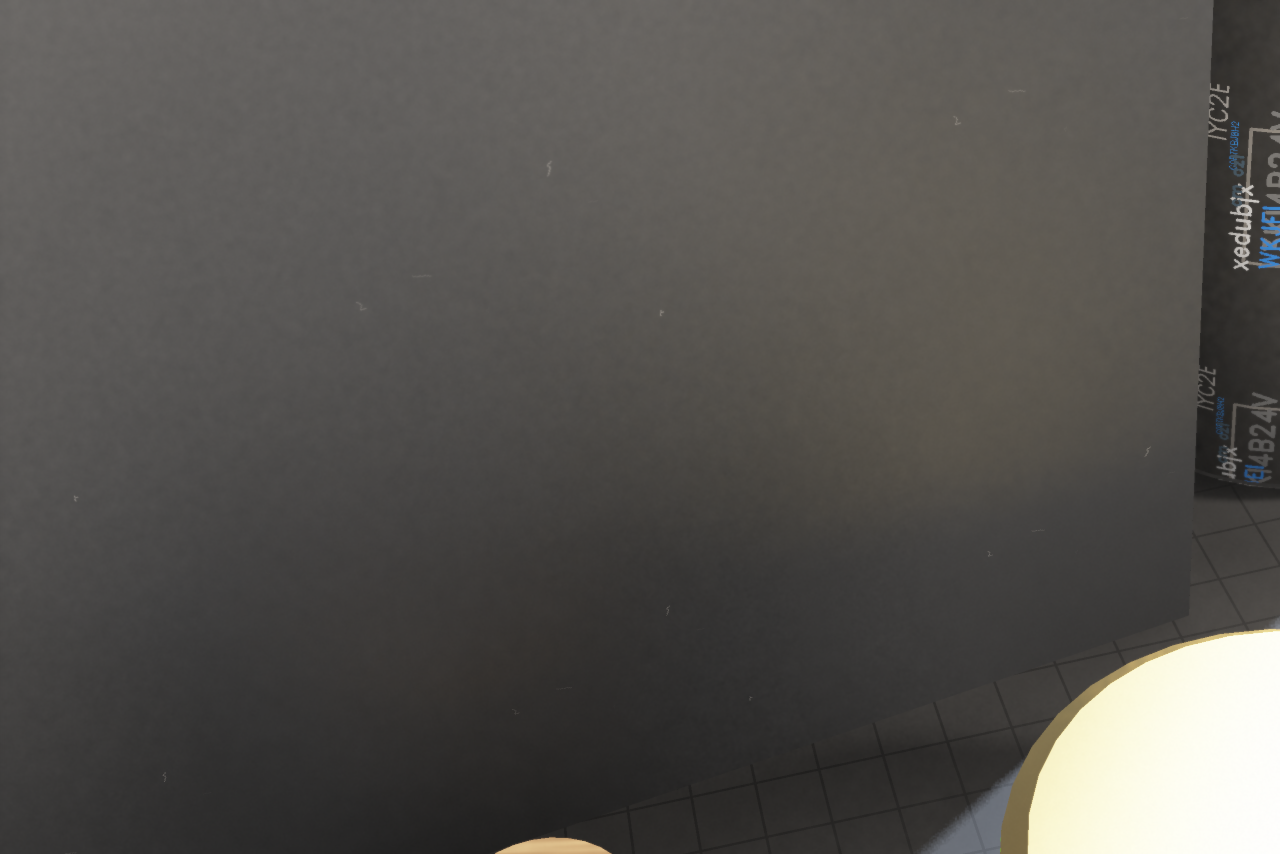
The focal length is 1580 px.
**Give me the depth of point (1250, 715).**
approx. 22.6 centimetres

**Quick one: point (1105, 672) or point (1161, 748), which is farther out from the camera?**
point (1105, 672)

**Say the depth of point (488, 555).**
approx. 23.6 centimetres

**Which of point (438, 295) and point (978, 413) is at the greater distance from the camera?**
point (978, 413)

**How far away from the viewer does point (258, 243) sit?**
approx. 19.6 centimetres

